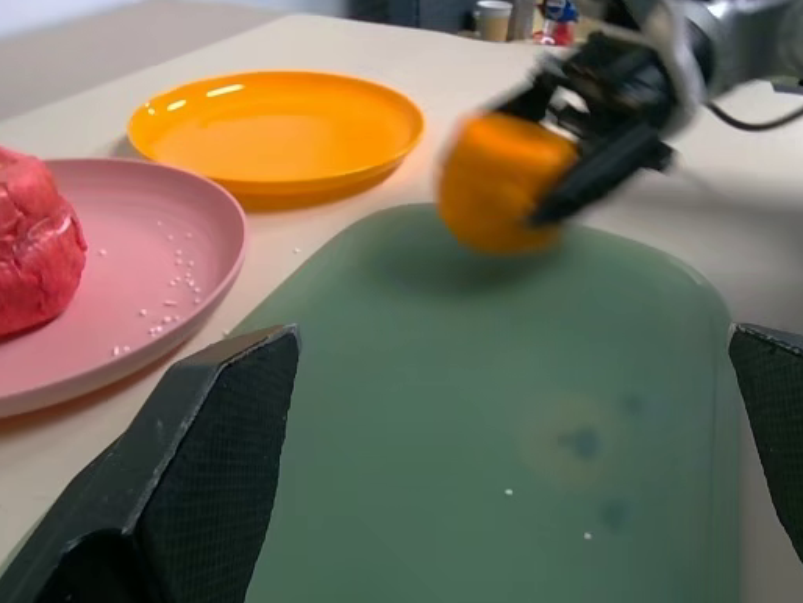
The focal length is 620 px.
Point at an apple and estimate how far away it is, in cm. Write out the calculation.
Position in the image: (22, 244)
Edge pixels: (22, 155), (22, 330)
Size in the image = 330 - 155 = 175 px
True size ≈ 7.2 cm
Depth = focal length × true size / size in the image = 620 × 7.2 / 175 = 25.5 cm
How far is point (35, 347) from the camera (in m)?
0.254
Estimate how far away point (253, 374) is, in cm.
8.1
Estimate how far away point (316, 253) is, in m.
0.325
